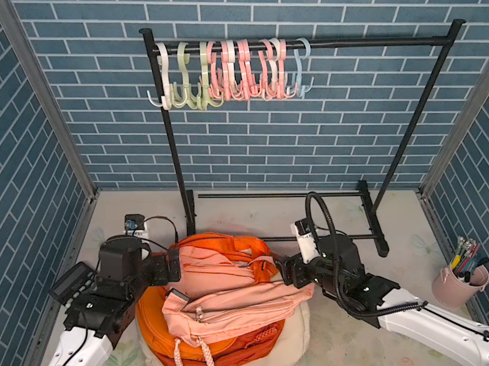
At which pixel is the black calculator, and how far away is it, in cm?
(78, 287), 96.4 cm
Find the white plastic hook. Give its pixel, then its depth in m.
(165, 103), 0.723 m
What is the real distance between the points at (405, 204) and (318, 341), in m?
0.600
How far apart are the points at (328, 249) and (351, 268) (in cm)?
5.3
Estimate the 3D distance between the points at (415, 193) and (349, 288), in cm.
76.9
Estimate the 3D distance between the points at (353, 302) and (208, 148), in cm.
71.4
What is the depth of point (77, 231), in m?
1.181
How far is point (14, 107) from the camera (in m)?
0.866
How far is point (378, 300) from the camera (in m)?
0.590
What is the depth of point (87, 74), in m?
0.943
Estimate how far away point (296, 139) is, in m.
1.107
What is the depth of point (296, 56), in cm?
73.5
